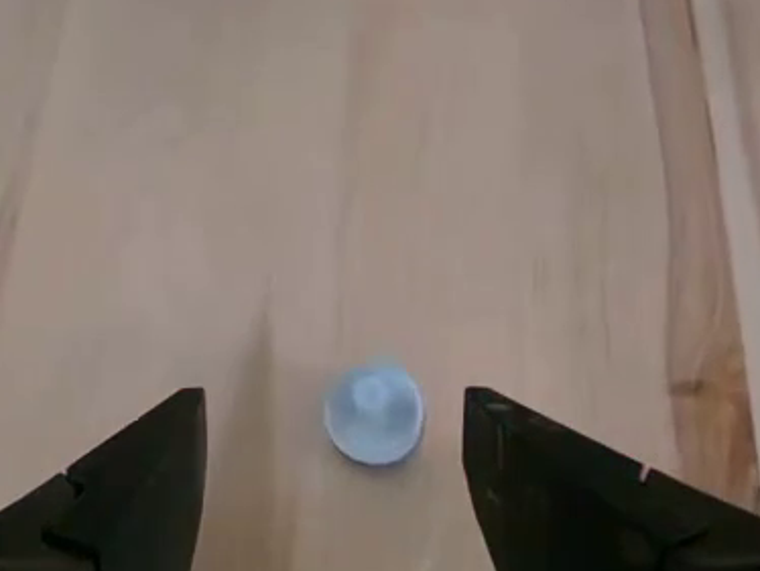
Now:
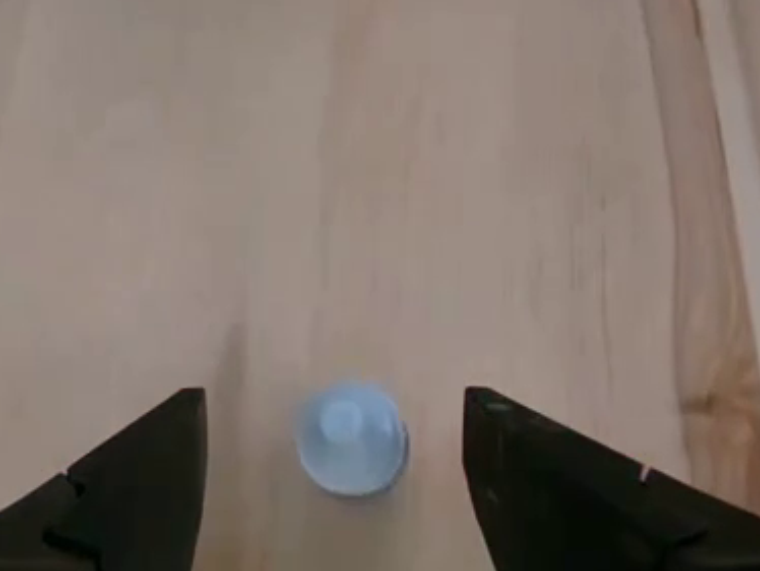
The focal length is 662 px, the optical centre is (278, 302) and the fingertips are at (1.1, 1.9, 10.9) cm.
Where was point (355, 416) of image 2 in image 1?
[381, 388]
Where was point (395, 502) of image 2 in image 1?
[410, 477]
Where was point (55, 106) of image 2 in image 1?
[90, 108]
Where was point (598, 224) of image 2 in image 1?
[598, 223]
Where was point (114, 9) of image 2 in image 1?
[145, 13]
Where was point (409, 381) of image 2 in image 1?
[423, 365]
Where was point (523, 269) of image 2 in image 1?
[528, 263]
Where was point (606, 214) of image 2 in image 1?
[606, 214]
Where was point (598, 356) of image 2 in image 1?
[596, 344]
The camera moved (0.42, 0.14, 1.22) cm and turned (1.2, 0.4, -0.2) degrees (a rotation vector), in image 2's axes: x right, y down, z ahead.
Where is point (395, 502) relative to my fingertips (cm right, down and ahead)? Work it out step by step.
Match in image 1: (410, 477)
Lens distortion: small
Without the rotation = (410, 477) rotated by (-1.2, -0.4, 0.2) degrees = (405, 492)
Shift in x = 405 − 395 = 10 px
Pixels from centre = 405 − 278 = 127 px
Depth = (focal length × move right − pixels from centre × move ahead) / shift = (662 × 0.42 − 127 × 1.22) / 10 = (278.04 − 154.94) / 10 = 123.1 / 10 = 12.3 cm
Right of the camera = (x − centre x) × depth / focal length = (395 − 278) × 12.3 / 662 = 2.2 cm
Down from the camera = (y − centre y) × depth / focal length = (502 − 302) × 12.3 / 662 = 3.7 cm
Offset = (right, down, depth) − fingertips = (2.2, 3.7, 12.3) − (1.1, 1.9, 10.9) = (1.1, 1.8, 1.4) cm
Between the fingers? no
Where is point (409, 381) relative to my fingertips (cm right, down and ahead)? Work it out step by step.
Match in image 1: (423, 365)
Lens distortion: small
Without the rotation = (423, 365) rotated by (-1.2, -0.4, 0.2) degrees = (418, 379)
Shift in x = 418 − 409 = 9 px, too small to triangulate
Estimated depth ≈ 13.6 cm
Right of the camera = (x − centre x) × depth / focal length = (409 − 278) × 13.6 / 662 = 2.7 cm
Down from the camera = (y − centre y) × depth / focal length = (381 − 302) × 13.6 / 662 = 1.6 cm
Offset = (right, down, depth) − fingertips = (2.7, 1.6, 13.6) − (1.1, 1.9, 10.9) = (1.6, -0.3, 2.7) cm
Between the fingers? no
